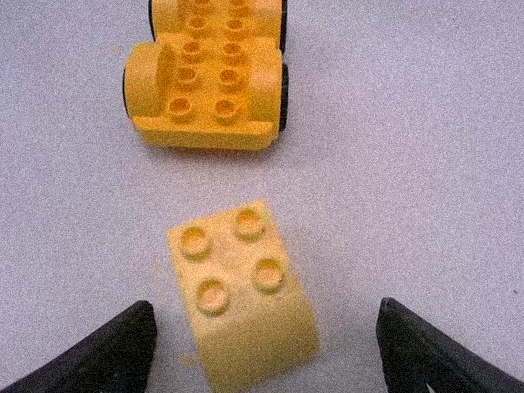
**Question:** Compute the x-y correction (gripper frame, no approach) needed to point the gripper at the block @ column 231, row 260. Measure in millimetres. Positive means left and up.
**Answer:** [10, 18]

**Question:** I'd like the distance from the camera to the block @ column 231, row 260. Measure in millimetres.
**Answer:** 90

